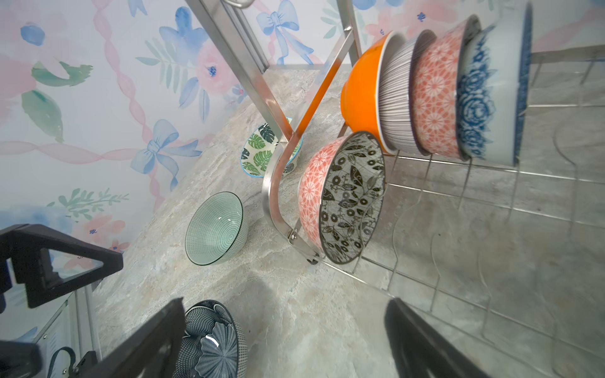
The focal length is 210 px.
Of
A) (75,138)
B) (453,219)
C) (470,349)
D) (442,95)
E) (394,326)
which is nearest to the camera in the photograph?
(394,326)

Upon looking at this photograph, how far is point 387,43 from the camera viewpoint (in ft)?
0.67

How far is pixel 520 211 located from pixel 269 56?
65.2cm

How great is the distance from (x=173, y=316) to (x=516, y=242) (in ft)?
0.98

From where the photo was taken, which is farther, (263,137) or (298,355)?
(263,137)

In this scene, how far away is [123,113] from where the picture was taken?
19.15 inches

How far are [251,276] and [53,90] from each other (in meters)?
0.49

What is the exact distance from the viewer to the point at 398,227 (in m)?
0.26

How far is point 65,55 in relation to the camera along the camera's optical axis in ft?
1.30

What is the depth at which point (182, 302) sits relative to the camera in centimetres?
36.2

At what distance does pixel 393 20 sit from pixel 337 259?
0.41m

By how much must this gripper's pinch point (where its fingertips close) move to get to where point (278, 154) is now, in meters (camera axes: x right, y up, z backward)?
(-0.006, 0.081, -0.104)

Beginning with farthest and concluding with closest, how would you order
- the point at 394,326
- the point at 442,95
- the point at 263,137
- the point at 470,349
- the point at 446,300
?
the point at 263,137, the point at 446,300, the point at 470,349, the point at 442,95, the point at 394,326

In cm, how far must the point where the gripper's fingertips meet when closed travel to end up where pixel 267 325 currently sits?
22.1

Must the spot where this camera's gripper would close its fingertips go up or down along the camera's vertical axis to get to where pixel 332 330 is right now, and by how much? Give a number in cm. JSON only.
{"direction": "down", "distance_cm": 10.2}

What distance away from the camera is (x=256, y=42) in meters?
0.62

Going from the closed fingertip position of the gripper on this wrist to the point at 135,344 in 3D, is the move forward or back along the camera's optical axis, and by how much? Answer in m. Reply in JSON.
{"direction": "back", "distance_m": 0.033}

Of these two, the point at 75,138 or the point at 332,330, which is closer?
the point at 332,330

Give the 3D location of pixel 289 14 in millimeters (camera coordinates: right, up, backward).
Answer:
(8, 380, -490)

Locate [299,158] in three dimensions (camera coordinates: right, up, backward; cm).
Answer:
(2.3, 5.0, -37.4)

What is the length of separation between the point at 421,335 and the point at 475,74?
0.18 meters

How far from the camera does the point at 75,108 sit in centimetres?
42.7

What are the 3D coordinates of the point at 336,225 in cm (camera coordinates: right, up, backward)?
(5.7, -3.9, -24.4)

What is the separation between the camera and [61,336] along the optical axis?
46.5 cm

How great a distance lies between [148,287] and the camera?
0.42 meters

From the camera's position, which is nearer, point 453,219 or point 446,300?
point 446,300

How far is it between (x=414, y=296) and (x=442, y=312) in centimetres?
2.5
